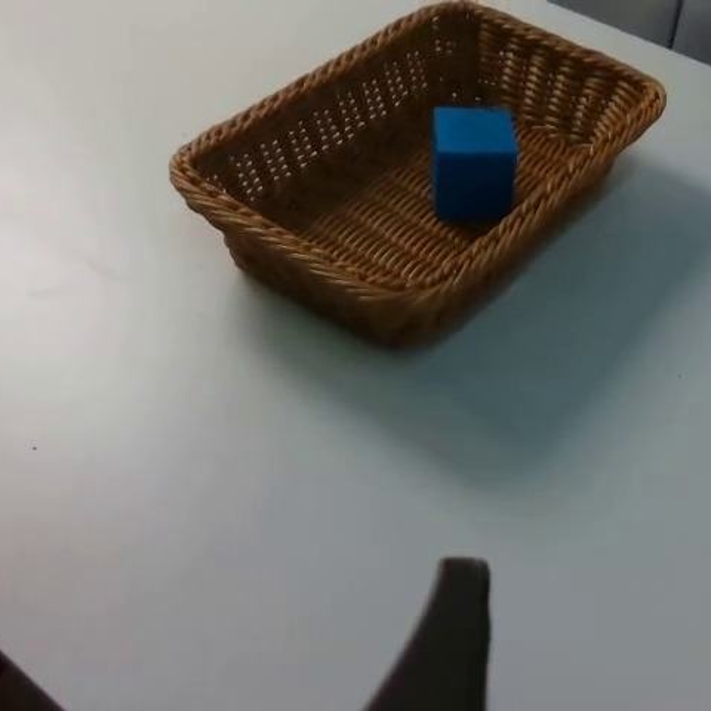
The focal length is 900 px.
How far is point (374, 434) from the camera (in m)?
0.48
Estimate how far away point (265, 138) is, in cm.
56.6
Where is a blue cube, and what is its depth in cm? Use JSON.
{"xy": [473, 139], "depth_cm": 55.8}
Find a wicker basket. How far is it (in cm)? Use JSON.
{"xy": [311, 181], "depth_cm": 60.2}
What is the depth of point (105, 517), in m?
0.44
